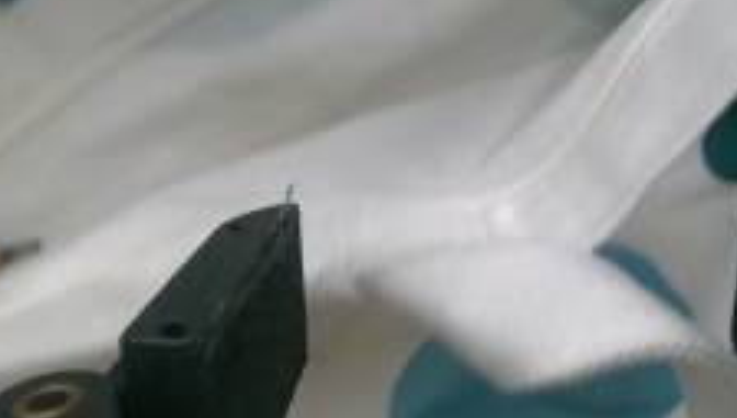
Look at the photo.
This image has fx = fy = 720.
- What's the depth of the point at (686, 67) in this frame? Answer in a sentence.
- The point at (686, 67) appears at a camera distance of 11.2 cm.
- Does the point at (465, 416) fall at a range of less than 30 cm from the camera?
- yes
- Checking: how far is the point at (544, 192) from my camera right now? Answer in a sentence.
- From where the picture was taken, the point at (544, 192) is about 12.3 cm away.
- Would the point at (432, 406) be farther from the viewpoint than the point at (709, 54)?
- yes
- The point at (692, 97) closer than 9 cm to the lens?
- no
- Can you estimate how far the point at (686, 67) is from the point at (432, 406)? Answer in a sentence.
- The vector from the point at (432, 406) to the point at (686, 67) has a length of 11.1 cm.
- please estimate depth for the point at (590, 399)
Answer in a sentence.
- The estimated depth of the point at (590, 399) from the camera is 17.9 cm.
